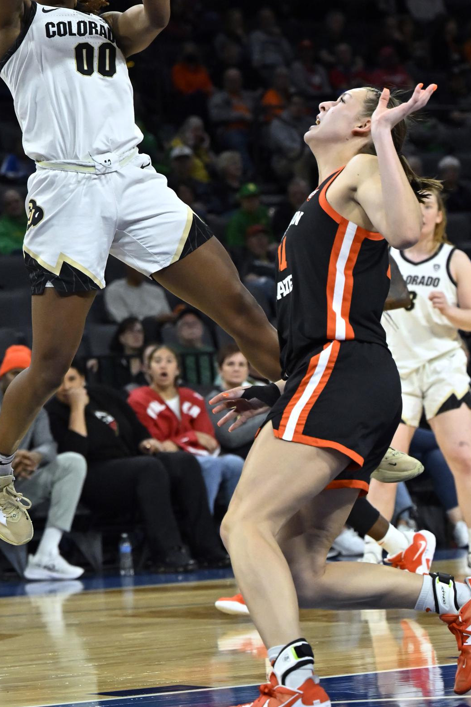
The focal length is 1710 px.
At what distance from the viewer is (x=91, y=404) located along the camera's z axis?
436 inches

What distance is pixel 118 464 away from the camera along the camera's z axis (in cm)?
1077

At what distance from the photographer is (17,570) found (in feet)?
35.7

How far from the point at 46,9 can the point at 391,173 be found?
1731mm

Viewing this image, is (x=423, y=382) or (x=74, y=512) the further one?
(x=74, y=512)

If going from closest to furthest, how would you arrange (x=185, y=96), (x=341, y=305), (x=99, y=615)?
(x=341, y=305)
(x=99, y=615)
(x=185, y=96)

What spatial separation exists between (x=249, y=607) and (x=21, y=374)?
1.46 metres

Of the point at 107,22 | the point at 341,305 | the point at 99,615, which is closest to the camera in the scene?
the point at 341,305

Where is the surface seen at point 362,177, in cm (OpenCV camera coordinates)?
(35, -49, 477)

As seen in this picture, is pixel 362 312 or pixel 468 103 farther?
pixel 468 103

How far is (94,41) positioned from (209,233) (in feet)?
2.46

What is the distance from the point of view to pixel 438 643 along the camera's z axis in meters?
6.46

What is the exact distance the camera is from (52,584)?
10.2 meters

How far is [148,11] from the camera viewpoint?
5.69 metres

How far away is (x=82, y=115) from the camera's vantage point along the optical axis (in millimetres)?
5644

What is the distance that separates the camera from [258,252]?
561 inches

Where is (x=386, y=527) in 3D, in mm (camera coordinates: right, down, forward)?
(613, 703, 6990)

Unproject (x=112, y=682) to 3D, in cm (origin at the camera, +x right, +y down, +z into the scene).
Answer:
(-41, 109, 573)

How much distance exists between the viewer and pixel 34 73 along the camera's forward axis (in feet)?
18.5

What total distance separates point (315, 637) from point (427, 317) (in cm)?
223

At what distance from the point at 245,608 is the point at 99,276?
2.47m

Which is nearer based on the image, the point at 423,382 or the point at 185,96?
the point at 423,382

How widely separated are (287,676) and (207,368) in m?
8.49
